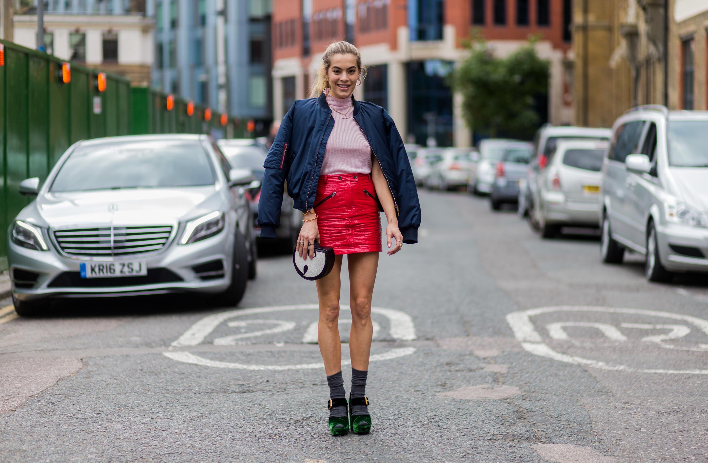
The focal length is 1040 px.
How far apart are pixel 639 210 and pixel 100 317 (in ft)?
20.3

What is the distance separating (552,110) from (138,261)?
60236 mm

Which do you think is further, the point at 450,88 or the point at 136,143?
the point at 450,88

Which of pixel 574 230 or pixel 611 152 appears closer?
pixel 611 152

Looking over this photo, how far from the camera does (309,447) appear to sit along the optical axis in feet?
15.3

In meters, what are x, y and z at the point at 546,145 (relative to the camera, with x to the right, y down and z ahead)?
(3.56, -1.59, 19.14)

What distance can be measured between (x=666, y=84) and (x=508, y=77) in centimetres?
3261

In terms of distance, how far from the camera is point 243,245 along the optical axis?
9.25 metres

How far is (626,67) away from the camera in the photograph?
3512cm

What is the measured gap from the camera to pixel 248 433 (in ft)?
16.1

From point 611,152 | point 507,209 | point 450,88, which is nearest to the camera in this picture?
point 611,152

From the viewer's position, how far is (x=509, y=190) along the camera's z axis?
25109 millimetres

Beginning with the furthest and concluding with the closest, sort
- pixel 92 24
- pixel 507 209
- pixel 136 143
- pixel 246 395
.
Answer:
pixel 507 209, pixel 92 24, pixel 136 143, pixel 246 395

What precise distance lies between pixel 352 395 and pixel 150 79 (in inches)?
743

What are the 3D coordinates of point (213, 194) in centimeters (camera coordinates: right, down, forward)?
(-127, -33, 931)

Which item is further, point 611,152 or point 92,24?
point 92,24

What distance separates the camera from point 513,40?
6631cm

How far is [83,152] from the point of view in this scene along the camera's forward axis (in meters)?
9.95

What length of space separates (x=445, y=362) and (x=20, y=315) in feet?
13.0

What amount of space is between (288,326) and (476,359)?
1.87 meters

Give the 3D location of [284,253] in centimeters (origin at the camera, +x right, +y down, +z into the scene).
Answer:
(-97, 31, 1453)

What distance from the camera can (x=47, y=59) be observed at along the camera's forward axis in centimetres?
1304

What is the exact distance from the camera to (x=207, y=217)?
29.0ft
